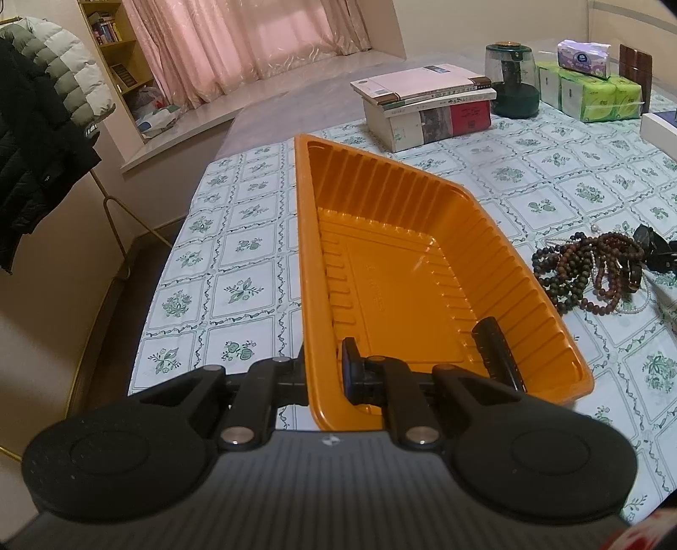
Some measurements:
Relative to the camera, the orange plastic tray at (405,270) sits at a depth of 0.285 metres.
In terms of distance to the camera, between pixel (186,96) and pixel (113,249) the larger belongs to pixel (186,96).
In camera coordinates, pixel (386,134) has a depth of 0.524 metres.
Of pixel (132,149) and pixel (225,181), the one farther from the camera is pixel (132,149).
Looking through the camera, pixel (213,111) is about 1.392 metres away.
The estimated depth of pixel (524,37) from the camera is 1.036 metres.
